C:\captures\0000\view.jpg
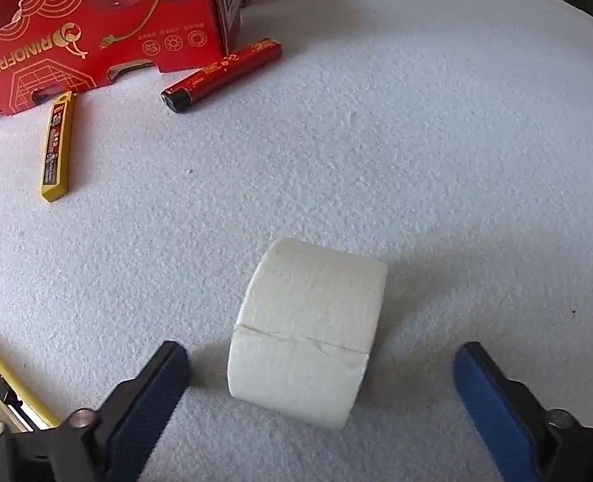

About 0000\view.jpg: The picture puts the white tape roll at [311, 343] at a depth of 0.074 m.
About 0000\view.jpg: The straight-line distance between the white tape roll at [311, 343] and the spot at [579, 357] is 0.118 m.
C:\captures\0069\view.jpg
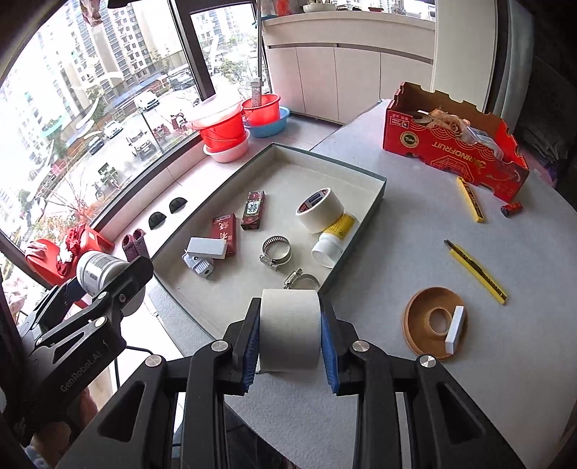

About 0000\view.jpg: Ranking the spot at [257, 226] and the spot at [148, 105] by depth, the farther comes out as the spot at [148, 105].
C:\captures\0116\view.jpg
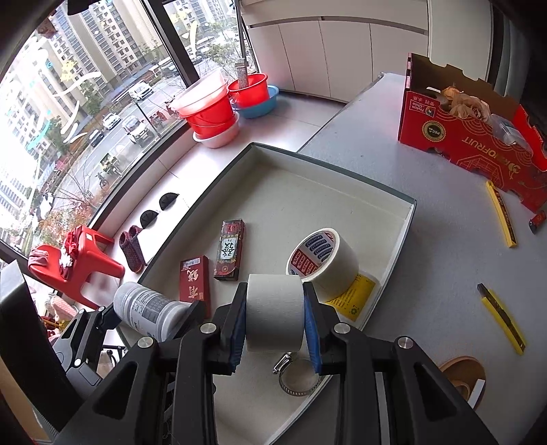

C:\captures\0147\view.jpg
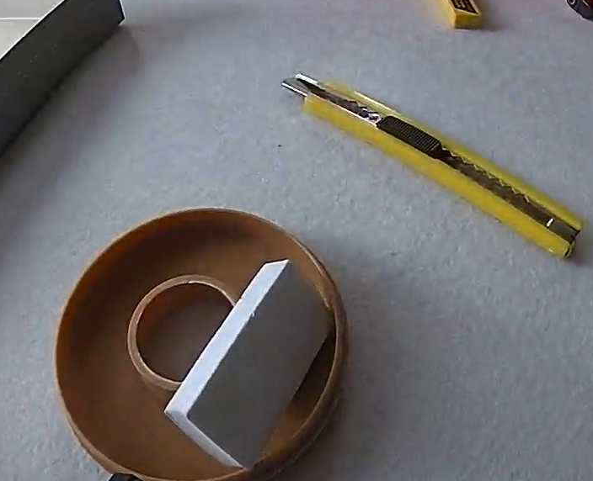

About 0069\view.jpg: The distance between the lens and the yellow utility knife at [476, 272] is 0.213 m.
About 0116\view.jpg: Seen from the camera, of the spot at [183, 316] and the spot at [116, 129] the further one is the spot at [116, 129].
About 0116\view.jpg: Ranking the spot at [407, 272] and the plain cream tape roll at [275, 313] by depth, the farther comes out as the spot at [407, 272].
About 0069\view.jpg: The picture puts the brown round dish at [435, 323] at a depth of 0.198 m.
